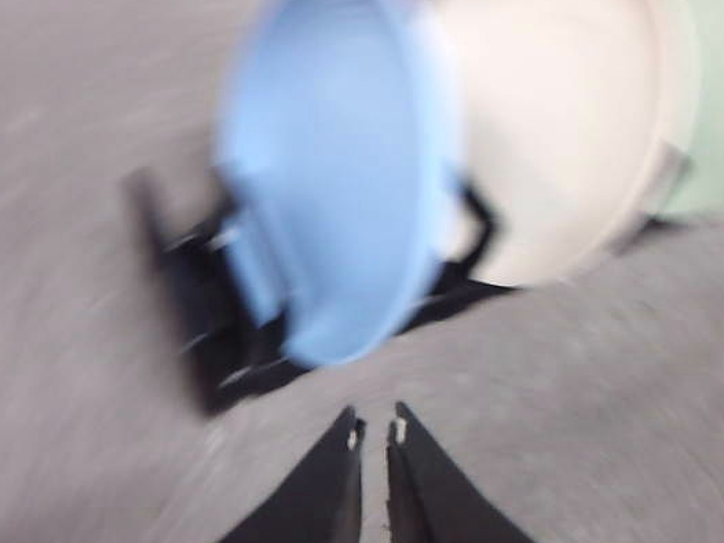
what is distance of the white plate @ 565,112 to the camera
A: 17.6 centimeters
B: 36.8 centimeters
B: 36.8 centimeters
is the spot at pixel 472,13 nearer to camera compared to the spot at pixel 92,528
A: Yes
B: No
B: No
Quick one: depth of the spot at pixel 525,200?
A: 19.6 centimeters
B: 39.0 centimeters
B: 39.0 centimeters
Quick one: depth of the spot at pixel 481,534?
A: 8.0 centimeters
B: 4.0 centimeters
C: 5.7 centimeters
A: 8.0 centimeters
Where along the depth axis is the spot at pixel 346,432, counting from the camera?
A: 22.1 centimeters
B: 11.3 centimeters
B: 11.3 centimeters
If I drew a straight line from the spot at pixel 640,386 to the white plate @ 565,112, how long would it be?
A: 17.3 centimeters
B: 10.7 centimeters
A: 17.3 centimeters
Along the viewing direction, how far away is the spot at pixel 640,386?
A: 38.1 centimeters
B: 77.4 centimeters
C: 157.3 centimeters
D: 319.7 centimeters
A: 38.1 centimeters
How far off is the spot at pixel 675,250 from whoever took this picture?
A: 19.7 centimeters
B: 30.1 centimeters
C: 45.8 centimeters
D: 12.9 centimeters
C: 45.8 centimeters
